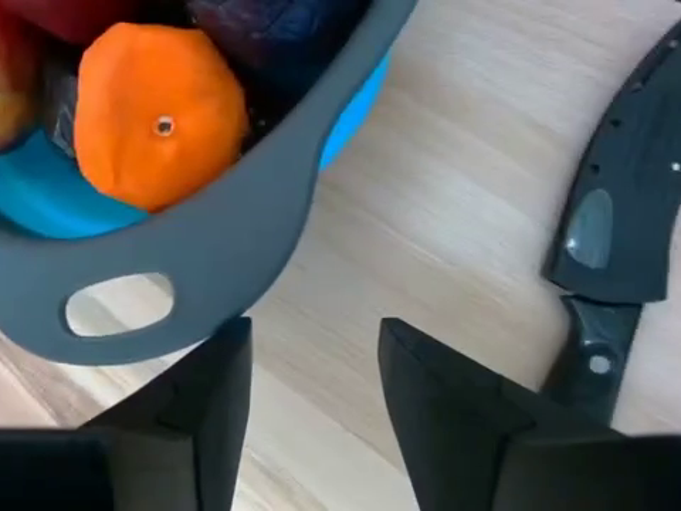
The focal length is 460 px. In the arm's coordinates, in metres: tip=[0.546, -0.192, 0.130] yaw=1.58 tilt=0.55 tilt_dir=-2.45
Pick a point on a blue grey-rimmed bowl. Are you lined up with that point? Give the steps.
Blue grey-rimmed bowl: at (173, 256)
Going straight down, the gripper lands at: (373, 314)
Gap right in the image ~ -0.029 m
Gap up in the image ~ 0.018 m
Image right, in the arm's axes = (cos(yaw), sin(yaw)) = (cos(1.58), sin(1.58)) = (-0.009, 1.000)
Image up, in the arm's axes = (-sin(yaw), cos(yaw)) = (-1.000, -0.009)
Move = gap right * image right + gap up * image up = -0.029 * (-0.009, 1.000) + 0.018 * (-1.000, -0.009) = (-0.018, -0.029) m
Goal = tip + move = (0.546, -0.192) + (-0.018, -0.029) = (0.528, -0.221) m
Length of the move = sqrt((-0.018)**2 + (-0.029)**2) = 0.034 m
Lined up (within 0.02 m)? 0.034 >= 0.02, so no
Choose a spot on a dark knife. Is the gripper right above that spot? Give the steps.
Dark knife: at (620, 226)
Going straight down, the gripper lands at: (373, 314)
Gap right in the image ~ 0.083 m
Gap up in the image ~ 0.031 m
Image right, in the arm's axes = (cos(yaw), sin(yaw)) = (cos(1.58), sin(1.58)) = (-0.009, 1.000)
Image up, in the arm's axes = (-sin(yaw), cos(yaw)) = (-1.000, -0.009)
Move = gap right * image right + gap up * image up = 0.083 * (-0.009, 1.000) + 0.031 * (-1.000, -0.009) = (-0.032, 0.083) m
Goal = tip + move = (0.546, -0.192) + (-0.032, 0.083) = (0.514, -0.109) m
Length of the move = sqrt((-0.032)**2 + 0.083**2) = 0.089 m
Lined up (within 0.02 m)? 0.089 >= 0.02, so no
